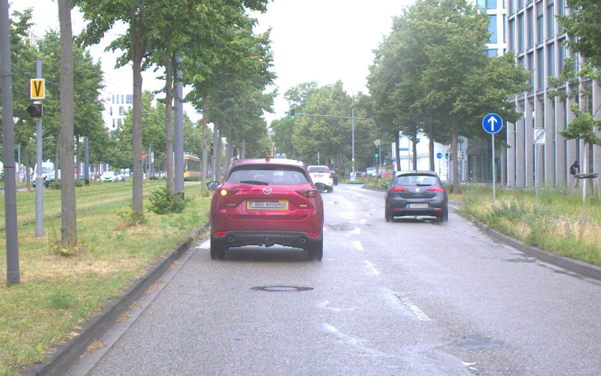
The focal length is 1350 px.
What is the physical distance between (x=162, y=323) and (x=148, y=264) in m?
5.28

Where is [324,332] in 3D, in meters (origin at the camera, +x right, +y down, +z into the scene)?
(0.22, 1.34, 12.64)

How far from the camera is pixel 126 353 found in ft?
36.6

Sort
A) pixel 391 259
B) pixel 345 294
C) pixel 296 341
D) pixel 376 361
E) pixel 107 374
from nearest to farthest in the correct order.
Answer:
1. pixel 107 374
2. pixel 376 361
3. pixel 296 341
4. pixel 345 294
5. pixel 391 259

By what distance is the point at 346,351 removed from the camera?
11.3 m

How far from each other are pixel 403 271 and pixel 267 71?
38876 millimetres

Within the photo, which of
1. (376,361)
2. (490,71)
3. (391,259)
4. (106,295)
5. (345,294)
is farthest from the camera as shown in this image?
(490,71)

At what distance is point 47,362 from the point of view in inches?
371

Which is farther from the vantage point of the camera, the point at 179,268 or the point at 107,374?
the point at 179,268

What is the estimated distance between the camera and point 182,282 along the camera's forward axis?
18.0m

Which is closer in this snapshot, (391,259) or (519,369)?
(519,369)

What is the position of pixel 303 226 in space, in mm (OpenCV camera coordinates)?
(54, 596, 20813)

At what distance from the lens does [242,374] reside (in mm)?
10055

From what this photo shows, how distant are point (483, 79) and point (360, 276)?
159 ft

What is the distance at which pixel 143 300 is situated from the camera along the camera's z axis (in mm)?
14656

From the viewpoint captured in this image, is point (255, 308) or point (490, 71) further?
point (490, 71)

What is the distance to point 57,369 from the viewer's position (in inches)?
362

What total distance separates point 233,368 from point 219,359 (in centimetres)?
62

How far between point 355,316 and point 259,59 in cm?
4469

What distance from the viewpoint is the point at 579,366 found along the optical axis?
10.7 meters

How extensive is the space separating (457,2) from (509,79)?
543 centimetres

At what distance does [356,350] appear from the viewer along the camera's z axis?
11514 mm

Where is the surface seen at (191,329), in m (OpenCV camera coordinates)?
(-1.03, 1.32, 12.78)
